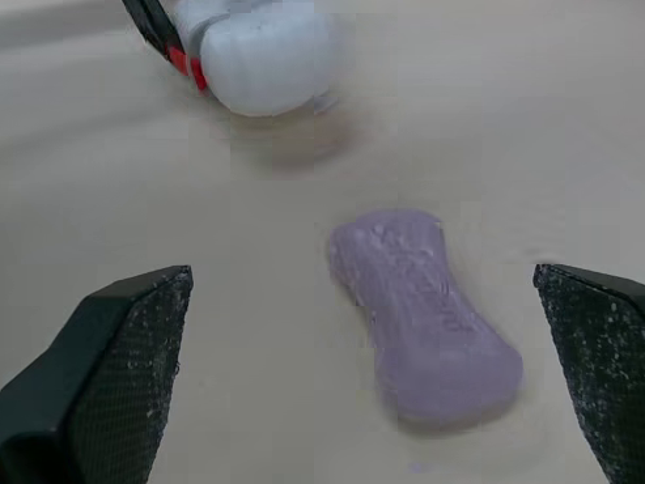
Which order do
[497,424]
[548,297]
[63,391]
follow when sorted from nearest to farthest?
1. [63,391]
2. [548,297]
3. [497,424]

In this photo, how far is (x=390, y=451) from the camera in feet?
0.51

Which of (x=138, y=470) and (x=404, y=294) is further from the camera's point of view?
(x=404, y=294)

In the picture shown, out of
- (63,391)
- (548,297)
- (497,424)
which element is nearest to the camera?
(63,391)

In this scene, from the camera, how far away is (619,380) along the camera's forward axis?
0.08m

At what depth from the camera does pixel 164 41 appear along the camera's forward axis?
0.25 meters

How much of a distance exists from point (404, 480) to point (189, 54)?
19.7 centimetres

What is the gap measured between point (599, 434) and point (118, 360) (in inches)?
2.92

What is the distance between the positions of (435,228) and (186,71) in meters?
0.14

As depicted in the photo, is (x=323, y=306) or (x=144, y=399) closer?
(x=144, y=399)

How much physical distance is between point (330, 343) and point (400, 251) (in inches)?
1.66

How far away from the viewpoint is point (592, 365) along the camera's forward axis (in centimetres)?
8.4

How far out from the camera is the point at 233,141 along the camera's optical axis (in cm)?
27.8

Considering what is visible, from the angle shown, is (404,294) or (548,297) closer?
(548,297)

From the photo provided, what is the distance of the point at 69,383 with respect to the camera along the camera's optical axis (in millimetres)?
60

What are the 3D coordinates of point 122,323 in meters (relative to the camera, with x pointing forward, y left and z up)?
(0.070, 0.027, -0.011)

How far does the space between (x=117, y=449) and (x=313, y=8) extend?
0.21 meters

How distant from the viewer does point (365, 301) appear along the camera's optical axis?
0.608ft

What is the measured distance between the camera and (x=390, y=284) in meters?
0.18

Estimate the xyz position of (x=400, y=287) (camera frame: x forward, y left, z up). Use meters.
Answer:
(0.179, -0.027, -0.016)

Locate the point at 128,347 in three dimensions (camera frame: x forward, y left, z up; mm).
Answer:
(70, 27, -15)

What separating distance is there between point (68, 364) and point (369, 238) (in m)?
0.14

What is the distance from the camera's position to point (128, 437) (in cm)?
7.0
